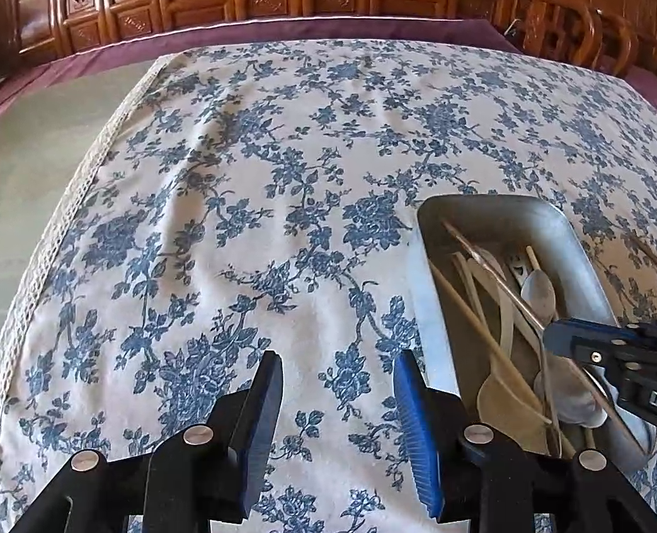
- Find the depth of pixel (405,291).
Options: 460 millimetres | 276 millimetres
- 276 millimetres
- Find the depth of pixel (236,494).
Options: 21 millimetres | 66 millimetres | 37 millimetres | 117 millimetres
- 66 millimetres
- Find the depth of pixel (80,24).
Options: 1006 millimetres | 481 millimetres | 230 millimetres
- 1006 millimetres
